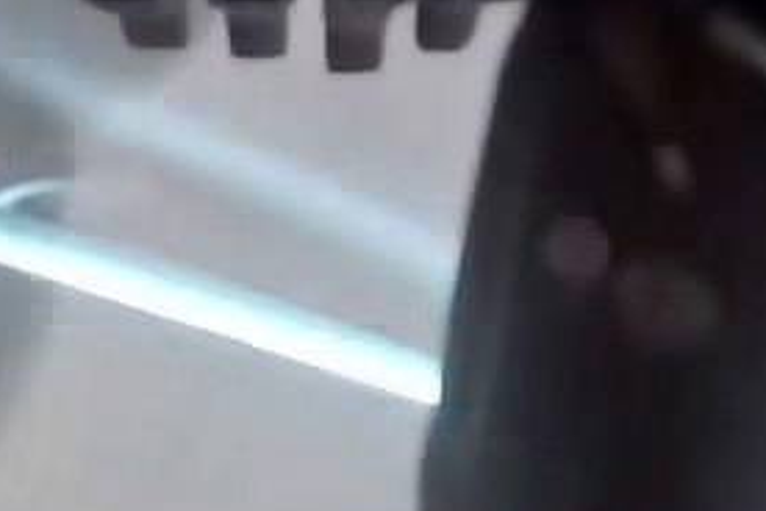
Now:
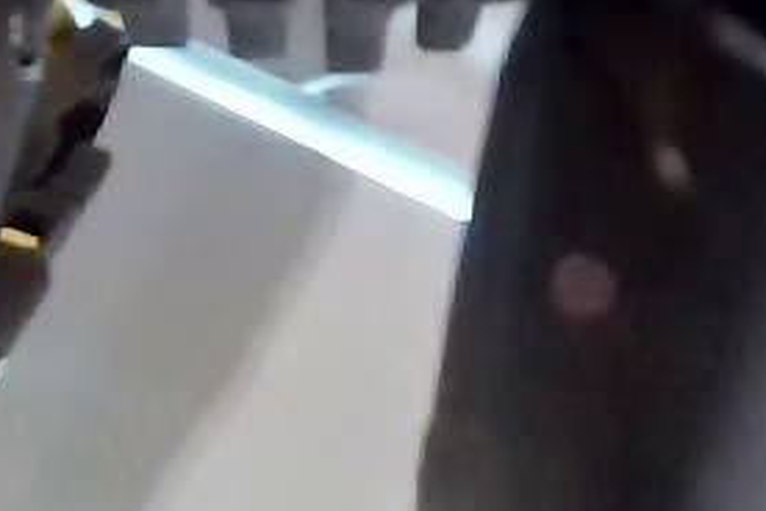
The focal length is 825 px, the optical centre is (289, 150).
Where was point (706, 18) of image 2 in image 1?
on the gripper
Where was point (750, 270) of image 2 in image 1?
on the gripper
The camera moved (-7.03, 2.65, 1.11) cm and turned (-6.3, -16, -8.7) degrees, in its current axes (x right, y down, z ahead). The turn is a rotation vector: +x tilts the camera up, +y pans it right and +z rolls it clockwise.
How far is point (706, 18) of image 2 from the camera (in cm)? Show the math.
Match in image 1: it moves with the camera, so can't triangulate
Estimated depth ≈ 4.5 cm
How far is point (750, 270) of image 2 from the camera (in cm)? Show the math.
Match in image 1: it moves with the camera, so can't triangulate
Estimated depth ≈ 4.4 cm
